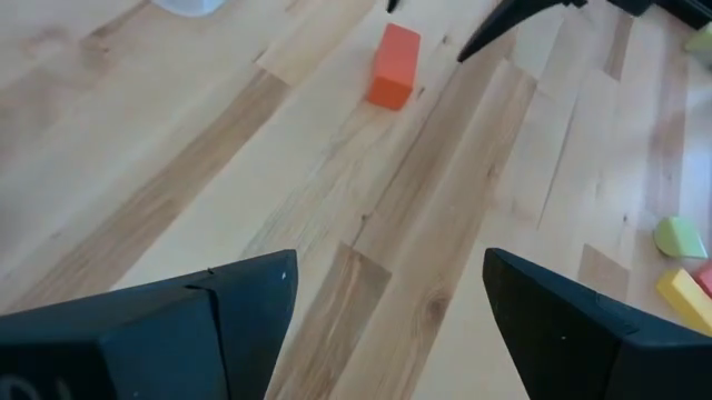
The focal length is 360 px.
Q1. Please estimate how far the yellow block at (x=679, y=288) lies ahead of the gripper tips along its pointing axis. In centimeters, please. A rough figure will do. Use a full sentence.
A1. To be level with the yellow block at (x=679, y=288), the gripper must still advance 15 cm.

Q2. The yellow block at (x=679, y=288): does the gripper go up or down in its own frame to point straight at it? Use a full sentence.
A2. In gripper coordinates, pointing straight at the yellow block at (x=679, y=288) requires the gripper to move down.

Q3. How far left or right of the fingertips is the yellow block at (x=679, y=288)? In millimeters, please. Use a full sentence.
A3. The left/right gap between the gripper fingers and the yellow block at (x=679, y=288) measures 247 mm to the right.

